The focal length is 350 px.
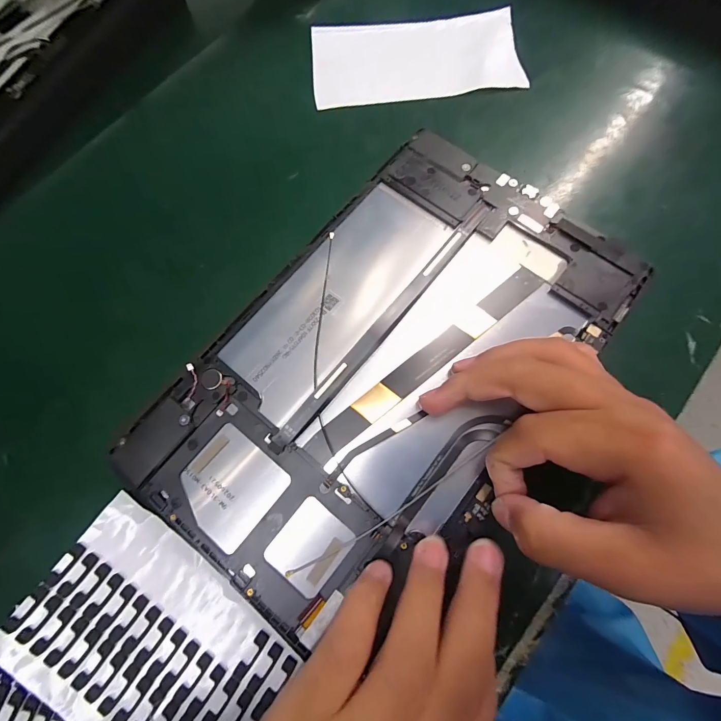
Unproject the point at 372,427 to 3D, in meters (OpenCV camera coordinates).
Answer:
(0.005, 0.031, 0.165)

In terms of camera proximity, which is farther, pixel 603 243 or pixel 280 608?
pixel 603 243

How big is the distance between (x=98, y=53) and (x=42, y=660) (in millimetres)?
369

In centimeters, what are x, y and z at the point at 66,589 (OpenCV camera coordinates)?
(-13.6, 10.6, 16.4)

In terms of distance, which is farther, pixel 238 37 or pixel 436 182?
pixel 238 37

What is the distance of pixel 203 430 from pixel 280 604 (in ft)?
0.270

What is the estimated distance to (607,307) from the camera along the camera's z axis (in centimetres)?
17.2

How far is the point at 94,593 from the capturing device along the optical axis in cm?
16.5

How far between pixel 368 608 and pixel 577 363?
11.9 cm

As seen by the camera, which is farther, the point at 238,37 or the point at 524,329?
the point at 238,37

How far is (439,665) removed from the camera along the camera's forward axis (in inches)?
4.03

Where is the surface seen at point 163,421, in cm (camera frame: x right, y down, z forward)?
(-9.3, 2.9, 16.7)

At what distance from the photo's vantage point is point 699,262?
0.677ft

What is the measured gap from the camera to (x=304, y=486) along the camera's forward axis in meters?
0.159

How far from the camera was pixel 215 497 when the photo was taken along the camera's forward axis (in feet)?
0.523

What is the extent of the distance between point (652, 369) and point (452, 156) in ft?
0.528

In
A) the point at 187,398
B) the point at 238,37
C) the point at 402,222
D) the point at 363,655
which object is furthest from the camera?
the point at 238,37

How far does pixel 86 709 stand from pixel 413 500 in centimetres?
16.6

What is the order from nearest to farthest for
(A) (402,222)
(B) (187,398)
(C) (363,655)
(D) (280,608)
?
(C) (363,655) < (D) (280,608) < (B) (187,398) < (A) (402,222)

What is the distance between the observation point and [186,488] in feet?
0.526

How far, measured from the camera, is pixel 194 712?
151 millimetres

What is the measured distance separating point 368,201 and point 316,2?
0.661ft

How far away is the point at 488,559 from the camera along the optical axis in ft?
0.417
